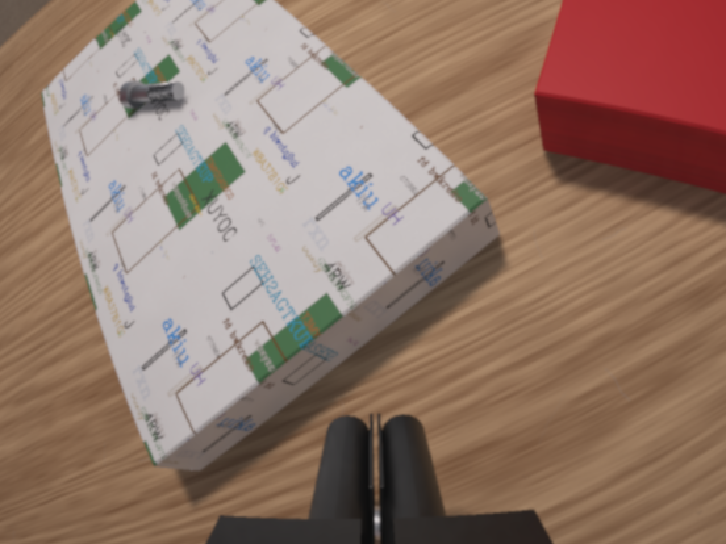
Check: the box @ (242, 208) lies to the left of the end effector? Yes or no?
Yes.

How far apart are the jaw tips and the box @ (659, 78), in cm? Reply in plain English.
The separation between the fingertips and the box @ (659, 78) measures 12.8 centimetres.

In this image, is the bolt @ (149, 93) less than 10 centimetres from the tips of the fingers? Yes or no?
No.

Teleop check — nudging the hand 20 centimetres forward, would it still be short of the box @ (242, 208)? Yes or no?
No.

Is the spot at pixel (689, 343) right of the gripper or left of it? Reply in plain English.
Compared with the jaws, the spot at pixel (689, 343) is off to the right.

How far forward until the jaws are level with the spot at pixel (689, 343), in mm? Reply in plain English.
Looking down the gripper's axis, the fingertips are behind the spot at pixel (689, 343) by 23 millimetres.

